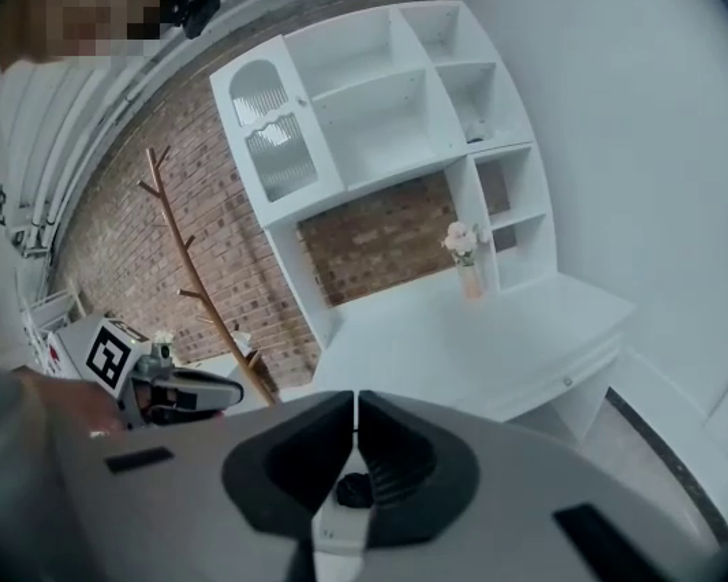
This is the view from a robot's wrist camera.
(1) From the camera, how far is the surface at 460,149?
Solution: 21.2 in
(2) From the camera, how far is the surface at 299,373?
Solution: 47.5 in
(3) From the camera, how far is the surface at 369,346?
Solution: 27.9 in
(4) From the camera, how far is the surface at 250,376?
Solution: 28.0 in
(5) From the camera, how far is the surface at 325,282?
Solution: 39.5 in
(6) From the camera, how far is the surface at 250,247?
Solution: 37.5 in
